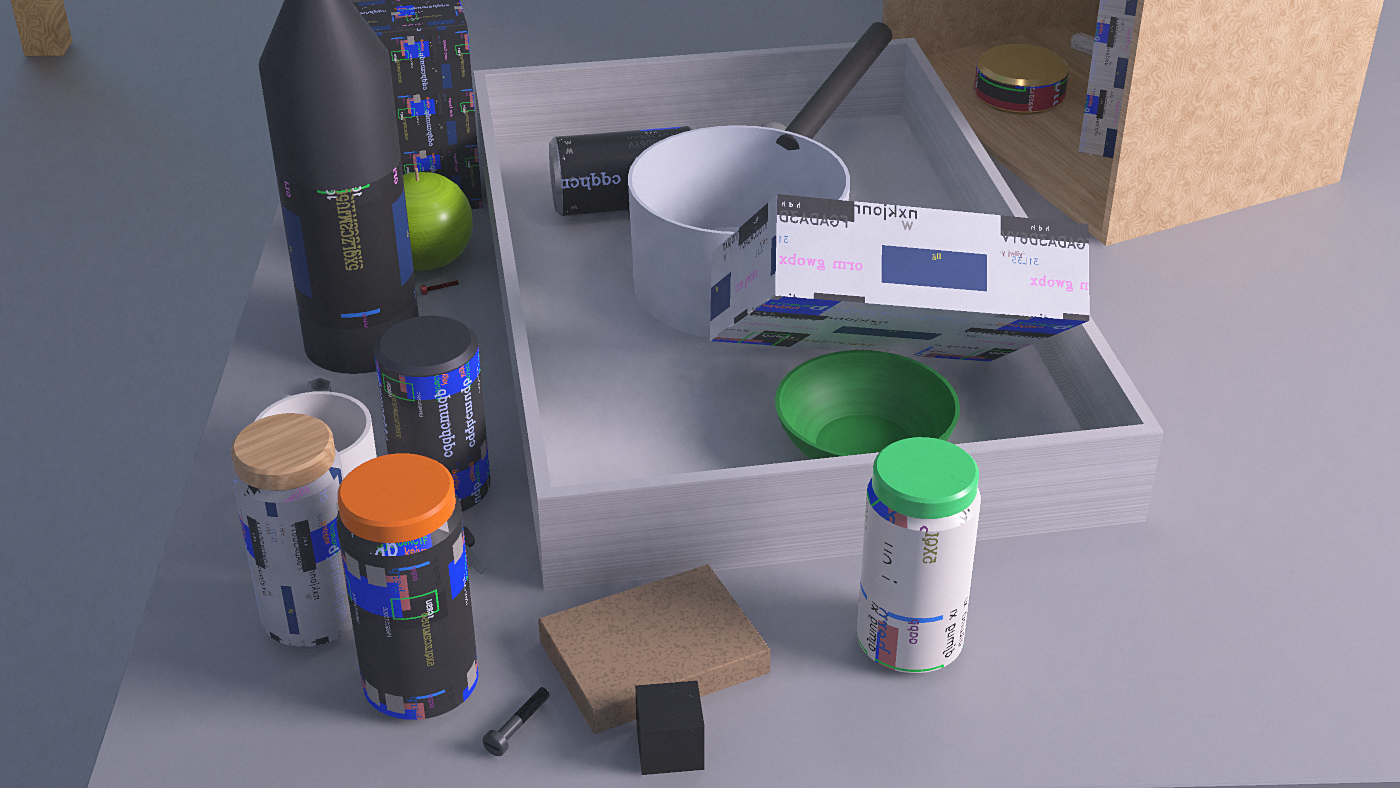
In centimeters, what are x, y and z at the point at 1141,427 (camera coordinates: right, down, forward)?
(28.2, 2.1, 112.2)

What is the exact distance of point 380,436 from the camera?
1.239 metres

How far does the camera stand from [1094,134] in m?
1.546

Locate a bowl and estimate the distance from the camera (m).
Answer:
(863, 403), 1.250 m

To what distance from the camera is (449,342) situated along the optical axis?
111.8 centimetres

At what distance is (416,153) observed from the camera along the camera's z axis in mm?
1453

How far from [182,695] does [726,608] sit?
327 millimetres

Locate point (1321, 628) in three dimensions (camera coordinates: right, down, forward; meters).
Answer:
(0.383, 0.144, 1.081)

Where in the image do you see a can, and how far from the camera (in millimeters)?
(436, 399), 1107 millimeters

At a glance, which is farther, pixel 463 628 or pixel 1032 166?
pixel 1032 166

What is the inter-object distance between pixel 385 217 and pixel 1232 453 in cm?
61.7

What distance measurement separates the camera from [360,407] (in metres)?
1.107

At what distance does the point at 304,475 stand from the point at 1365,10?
3.130 feet

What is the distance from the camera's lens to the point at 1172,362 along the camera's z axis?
4.303 feet

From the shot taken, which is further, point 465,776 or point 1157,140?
point 1157,140

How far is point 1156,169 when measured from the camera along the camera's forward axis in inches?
56.08

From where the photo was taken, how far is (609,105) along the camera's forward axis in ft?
5.167

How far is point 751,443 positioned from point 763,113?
47.9 centimetres

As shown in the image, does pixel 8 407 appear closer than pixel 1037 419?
No
